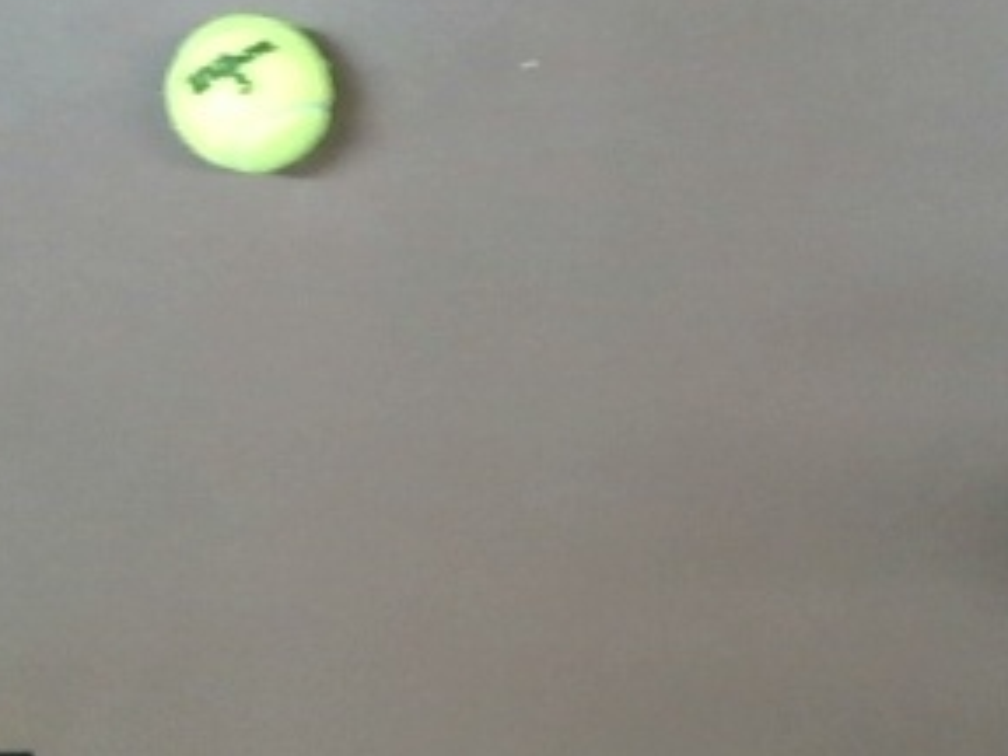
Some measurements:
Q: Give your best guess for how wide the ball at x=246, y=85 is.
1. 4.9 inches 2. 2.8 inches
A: 2. 2.8 inches
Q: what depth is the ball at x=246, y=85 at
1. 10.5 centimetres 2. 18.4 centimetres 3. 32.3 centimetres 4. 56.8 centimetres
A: 4. 56.8 centimetres
